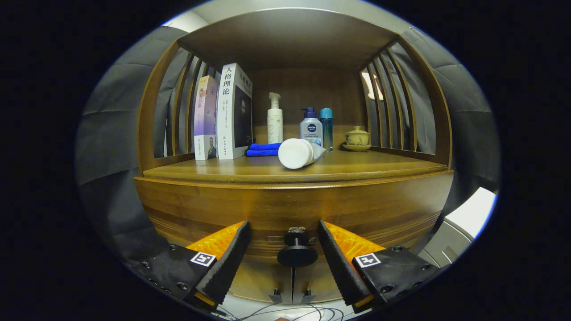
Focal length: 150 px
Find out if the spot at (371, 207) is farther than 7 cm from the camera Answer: Yes.
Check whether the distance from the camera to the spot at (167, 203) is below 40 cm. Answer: Yes.
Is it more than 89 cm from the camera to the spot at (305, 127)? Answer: No.
